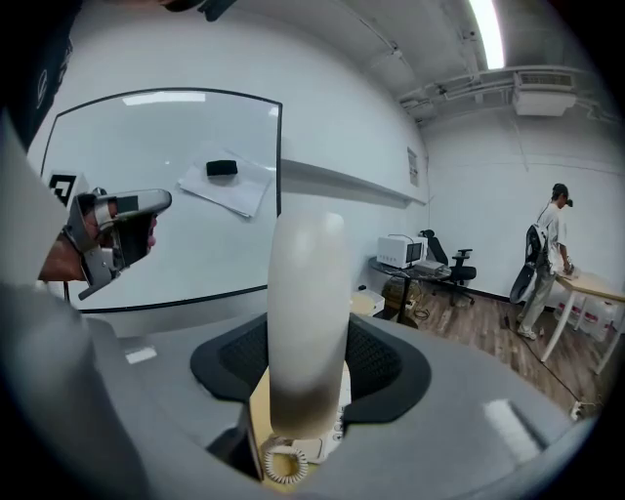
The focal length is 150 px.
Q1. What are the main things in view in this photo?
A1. A whiteboard, sheets of paper, a coiled cord, an office chair, a wooden table, a standing person and parts of grippers are in view.

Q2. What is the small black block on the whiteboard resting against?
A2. White sheets of paper

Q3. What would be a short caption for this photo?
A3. Fisheye gripper view of a white-walled workroom

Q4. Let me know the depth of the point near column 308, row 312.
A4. approx. 7.5 centimeters

